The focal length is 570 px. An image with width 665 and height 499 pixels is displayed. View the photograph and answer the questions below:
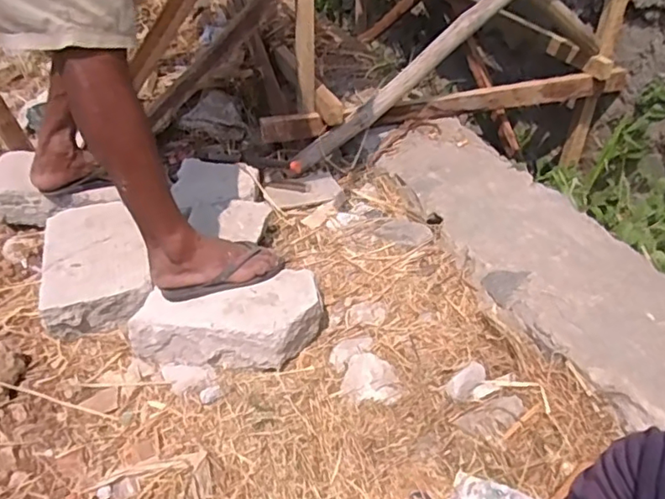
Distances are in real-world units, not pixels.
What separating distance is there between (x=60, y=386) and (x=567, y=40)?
1961 millimetres

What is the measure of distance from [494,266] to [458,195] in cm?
28.2

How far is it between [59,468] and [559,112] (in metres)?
2.20

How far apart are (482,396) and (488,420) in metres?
0.07

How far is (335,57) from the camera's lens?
7.466 ft

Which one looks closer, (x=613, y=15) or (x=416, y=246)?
(x=416, y=246)

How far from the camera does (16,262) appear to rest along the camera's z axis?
133.7cm

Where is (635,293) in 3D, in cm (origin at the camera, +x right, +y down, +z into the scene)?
(59.1, 8.6, 111.9)

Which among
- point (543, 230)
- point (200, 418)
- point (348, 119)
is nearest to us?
point (200, 418)

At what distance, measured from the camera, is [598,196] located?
207.5 centimetres

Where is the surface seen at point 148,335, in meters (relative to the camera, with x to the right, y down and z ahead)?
(-0.326, 0.152, 1.014)

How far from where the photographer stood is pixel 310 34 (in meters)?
1.57

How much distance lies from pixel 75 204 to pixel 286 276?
0.61 metres

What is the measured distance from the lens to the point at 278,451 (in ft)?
2.80

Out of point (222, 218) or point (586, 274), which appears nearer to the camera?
point (586, 274)

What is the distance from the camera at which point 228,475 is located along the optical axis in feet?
2.73

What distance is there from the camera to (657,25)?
1895mm

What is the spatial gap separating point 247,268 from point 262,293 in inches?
2.25

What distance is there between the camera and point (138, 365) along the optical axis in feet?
3.41

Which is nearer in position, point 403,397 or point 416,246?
point 403,397

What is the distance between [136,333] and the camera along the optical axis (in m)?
1.01

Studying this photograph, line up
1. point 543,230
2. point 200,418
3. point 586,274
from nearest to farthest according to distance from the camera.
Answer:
point 200,418
point 586,274
point 543,230

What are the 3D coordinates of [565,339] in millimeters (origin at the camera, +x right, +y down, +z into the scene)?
(402, 156, 989)
